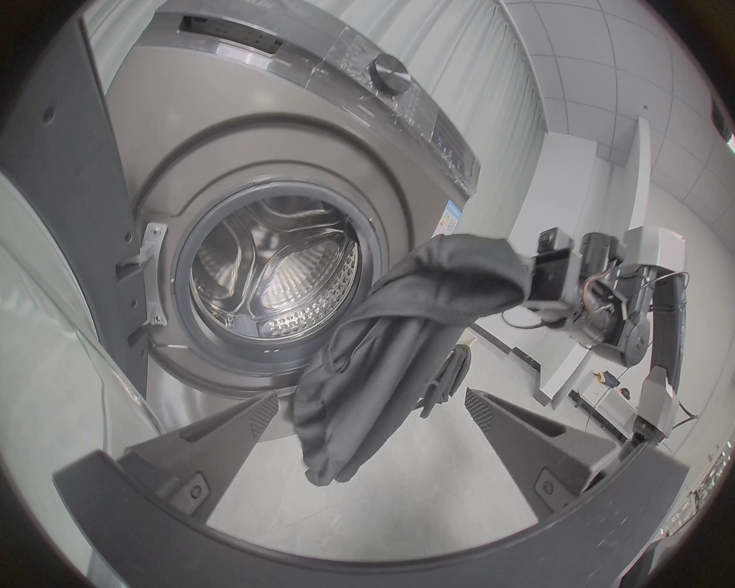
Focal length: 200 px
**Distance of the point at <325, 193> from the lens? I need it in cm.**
It's roughly 23.0 centimetres from the lens.

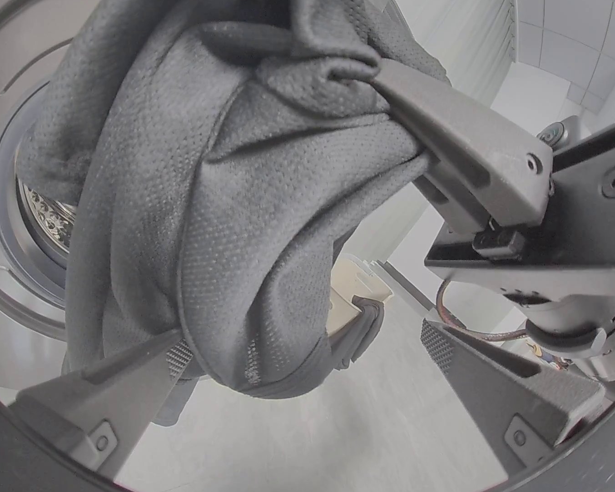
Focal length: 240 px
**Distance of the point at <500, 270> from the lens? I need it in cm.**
It's roughly 7.0 centimetres from the lens.

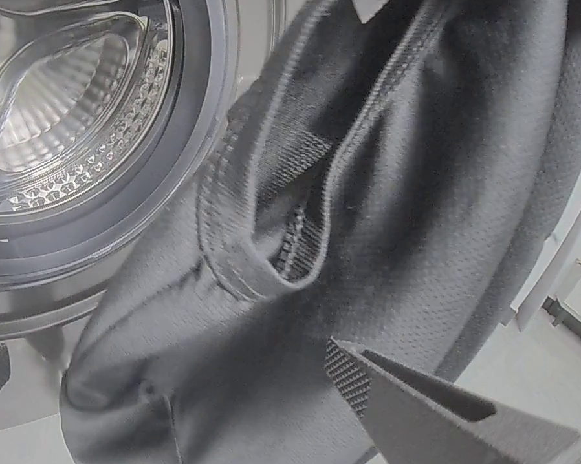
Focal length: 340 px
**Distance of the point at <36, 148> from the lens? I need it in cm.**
It's roughly 38.7 centimetres from the lens.

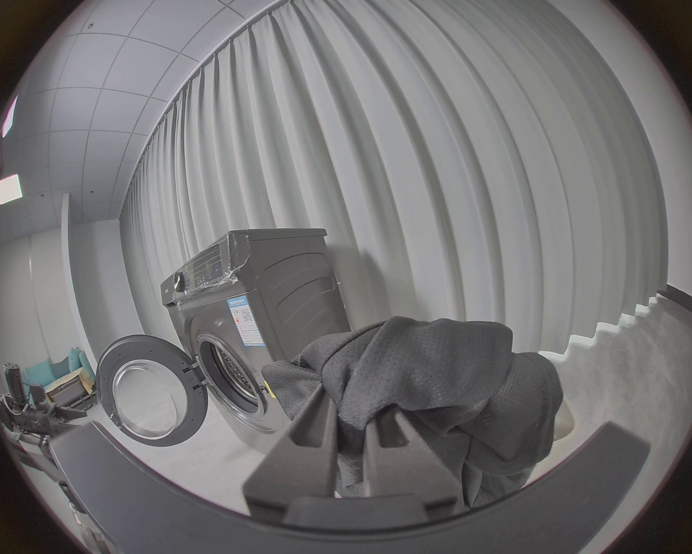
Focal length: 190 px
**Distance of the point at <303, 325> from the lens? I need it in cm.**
It's roughly 46.7 centimetres from the lens.

